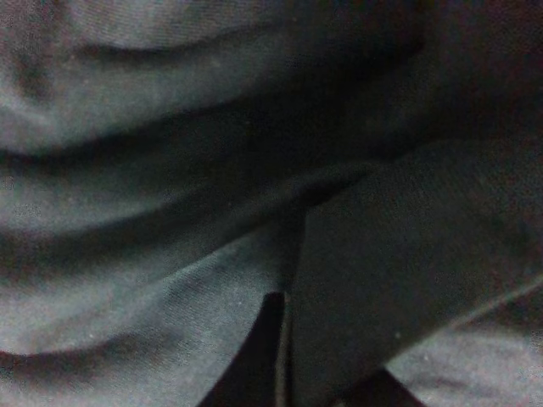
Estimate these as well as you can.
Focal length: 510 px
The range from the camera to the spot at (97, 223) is 13.6 cm.
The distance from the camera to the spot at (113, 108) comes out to 12.4 cm.
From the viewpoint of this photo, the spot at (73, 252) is 13.6 cm away.
